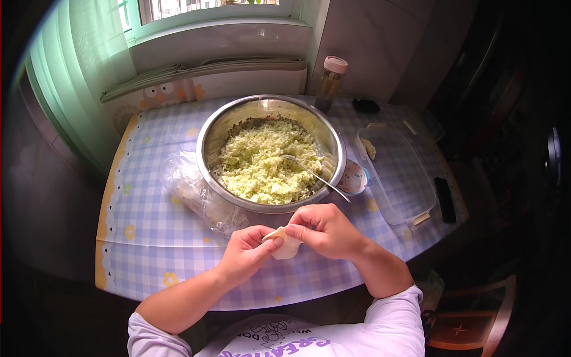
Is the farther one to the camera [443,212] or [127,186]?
[443,212]

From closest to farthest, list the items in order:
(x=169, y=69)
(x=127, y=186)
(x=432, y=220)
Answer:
(x=127, y=186) → (x=432, y=220) → (x=169, y=69)

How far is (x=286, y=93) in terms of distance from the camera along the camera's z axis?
570 millimetres

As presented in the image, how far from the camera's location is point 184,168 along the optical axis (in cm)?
34.0

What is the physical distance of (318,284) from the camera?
29.6 cm

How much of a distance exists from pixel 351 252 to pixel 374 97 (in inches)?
24.25

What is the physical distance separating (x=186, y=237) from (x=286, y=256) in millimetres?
201

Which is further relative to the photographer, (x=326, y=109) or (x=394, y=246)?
(x=326, y=109)

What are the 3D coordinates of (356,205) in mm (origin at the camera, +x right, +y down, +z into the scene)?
(172, 75, 392)

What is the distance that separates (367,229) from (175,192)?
0.42 meters

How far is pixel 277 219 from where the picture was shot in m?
0.35

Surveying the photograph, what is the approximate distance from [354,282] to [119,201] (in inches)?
22.79

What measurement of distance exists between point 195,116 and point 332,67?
410mm

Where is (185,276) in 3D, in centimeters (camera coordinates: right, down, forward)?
(-18.1, 19.6, 27.1)

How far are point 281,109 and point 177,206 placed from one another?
0.35 meters

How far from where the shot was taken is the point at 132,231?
11.48 inches

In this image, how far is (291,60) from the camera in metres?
0.51

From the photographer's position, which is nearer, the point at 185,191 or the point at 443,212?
the point at 185,191

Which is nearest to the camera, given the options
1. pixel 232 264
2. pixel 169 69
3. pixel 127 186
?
pixel 232 264

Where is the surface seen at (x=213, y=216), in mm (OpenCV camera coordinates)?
(-124, 79, 313)

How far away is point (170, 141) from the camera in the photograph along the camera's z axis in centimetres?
42.6

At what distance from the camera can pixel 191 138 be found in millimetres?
437

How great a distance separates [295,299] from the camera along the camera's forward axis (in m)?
0.28
